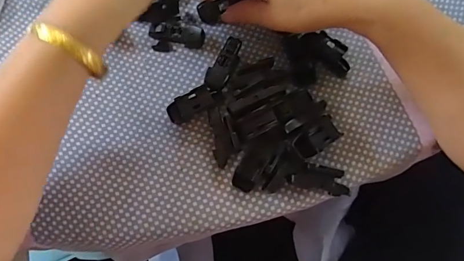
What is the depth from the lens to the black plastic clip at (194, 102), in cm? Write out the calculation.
Edge pixels: (172, 122), (221, 91)
Actual span parallel to the image plane ≈ 4.7 cm
Span in pixels = √((221 - 172)² + (122 - 91)²) = 58 px
Focal length ≈ 380 px
Distance from the camera = focal length × actual span / span in pixels = 380 × 4.7 / 58 = 30.8 cm
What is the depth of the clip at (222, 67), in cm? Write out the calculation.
Edge pixels: (241, 40), (209, 89)
Actual span parallel to the image plane ≈ 4.8 cm
Span in pixels = √((241 - 209)² + (89 - 40)²) = 59 px
Distance from the camera = focal length × actual span / span in pixels = 380 × 4.8 / 59 = 30.9 cm
